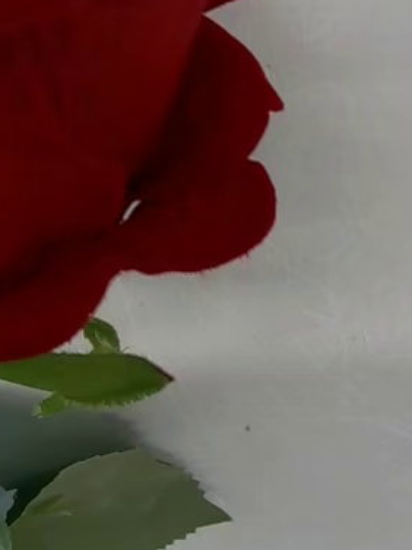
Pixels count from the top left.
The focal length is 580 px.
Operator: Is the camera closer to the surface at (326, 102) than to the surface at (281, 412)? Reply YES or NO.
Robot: YES.
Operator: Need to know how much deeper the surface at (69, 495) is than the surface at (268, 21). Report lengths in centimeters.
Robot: About 6.7 cm.
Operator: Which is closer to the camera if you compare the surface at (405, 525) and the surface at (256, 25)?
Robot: The surface at (256, 25).
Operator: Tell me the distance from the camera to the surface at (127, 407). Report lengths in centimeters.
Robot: About 15.9 cm.
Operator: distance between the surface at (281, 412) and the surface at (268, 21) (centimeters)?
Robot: About 10.8 cm.
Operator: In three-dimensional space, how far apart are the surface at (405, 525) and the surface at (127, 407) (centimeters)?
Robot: About 12.2 cm.
